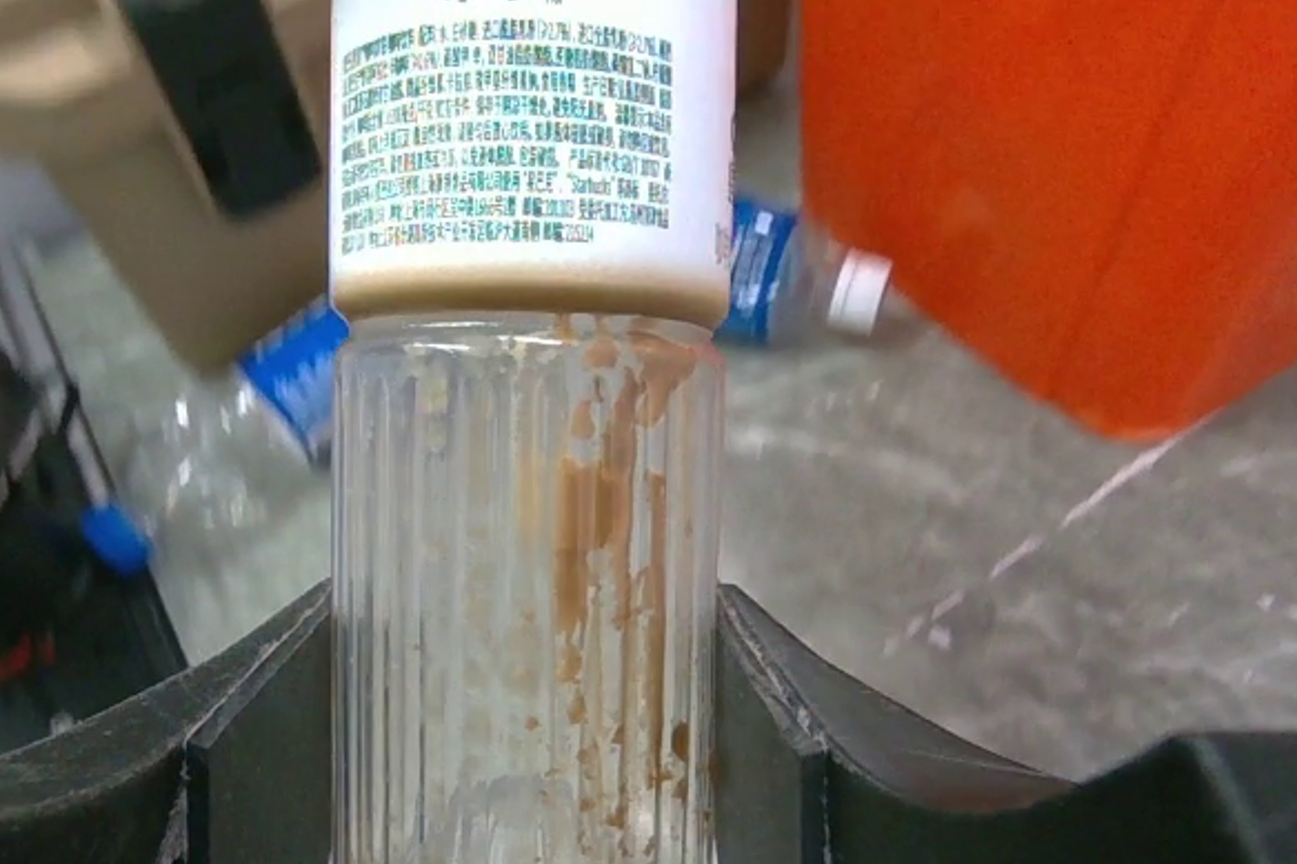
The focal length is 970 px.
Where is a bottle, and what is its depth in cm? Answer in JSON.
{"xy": [529, 72], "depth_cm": 10.5}
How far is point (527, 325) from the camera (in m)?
0.108
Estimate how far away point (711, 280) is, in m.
0.115
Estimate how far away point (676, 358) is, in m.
0.114
